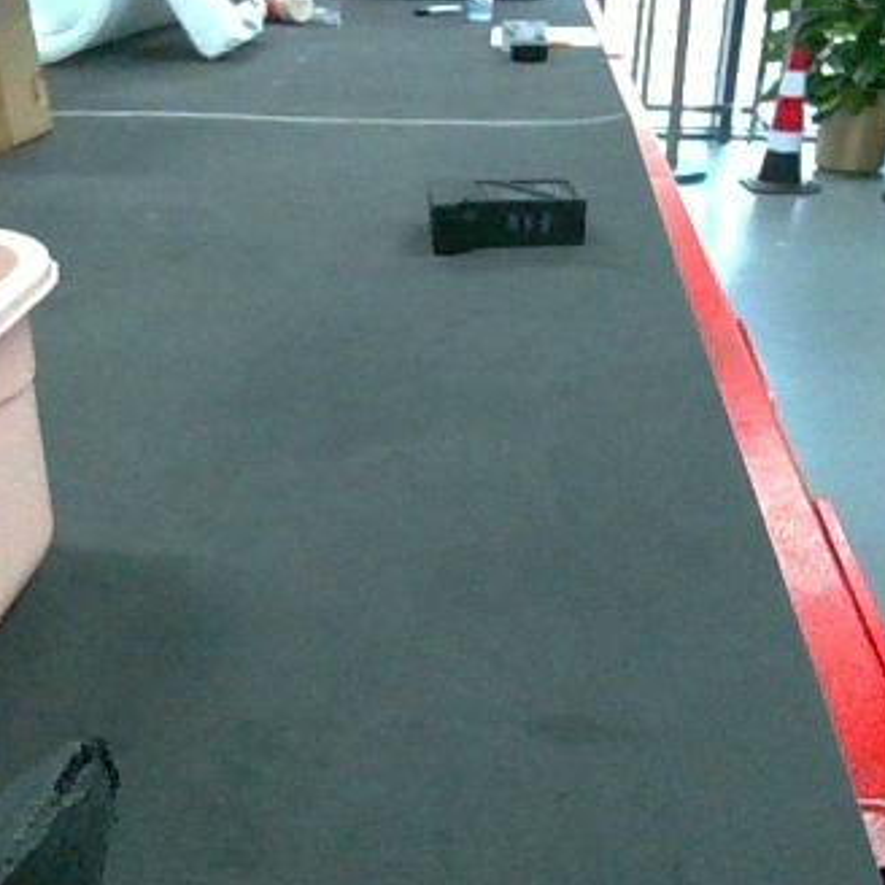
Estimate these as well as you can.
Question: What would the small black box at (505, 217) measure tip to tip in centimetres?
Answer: 13.9 cm

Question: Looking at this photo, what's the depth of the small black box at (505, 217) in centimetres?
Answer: 94.2 cm

